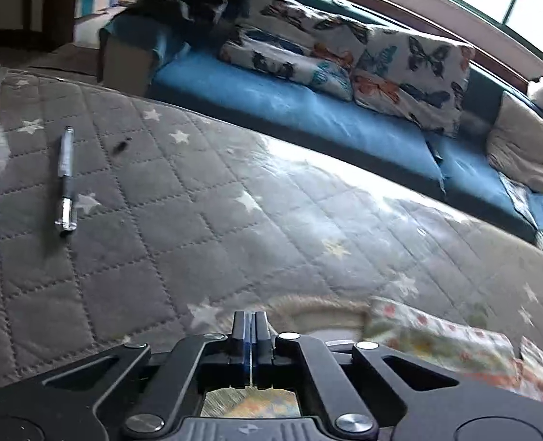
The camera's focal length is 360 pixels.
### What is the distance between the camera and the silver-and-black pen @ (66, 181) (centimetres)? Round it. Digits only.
26

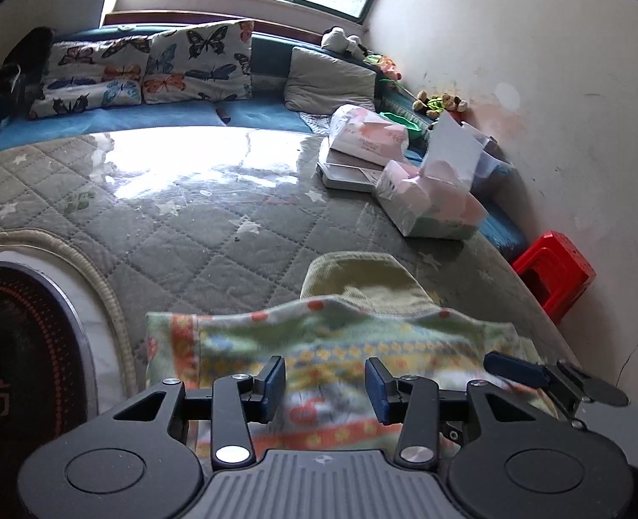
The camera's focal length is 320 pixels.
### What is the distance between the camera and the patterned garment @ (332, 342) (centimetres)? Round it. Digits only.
18

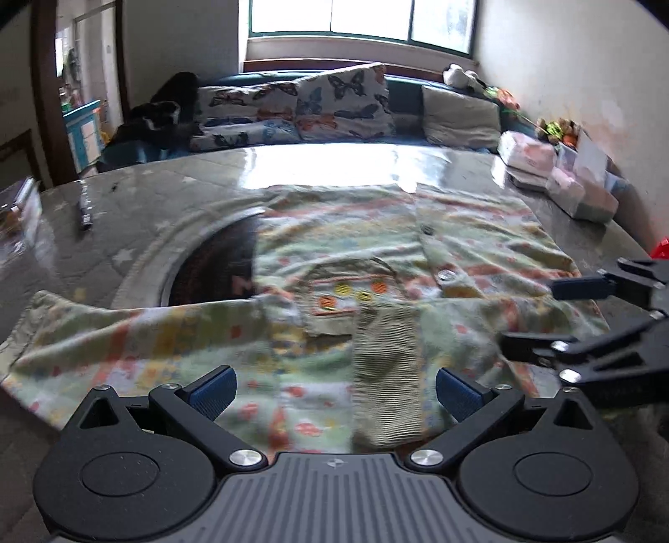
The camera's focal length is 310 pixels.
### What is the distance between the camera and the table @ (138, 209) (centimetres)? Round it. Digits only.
32

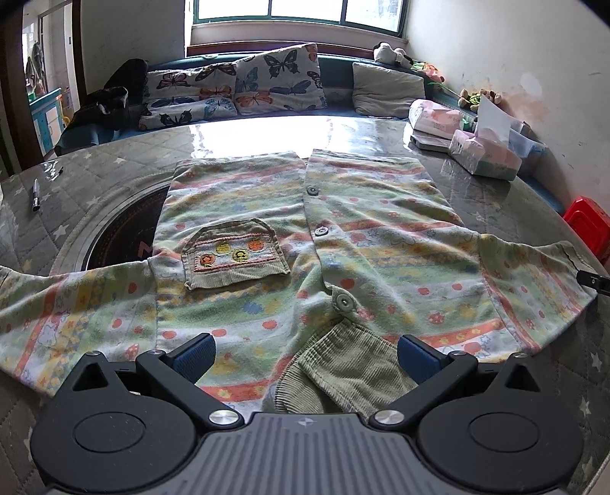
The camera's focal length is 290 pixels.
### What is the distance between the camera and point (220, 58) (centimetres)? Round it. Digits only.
141

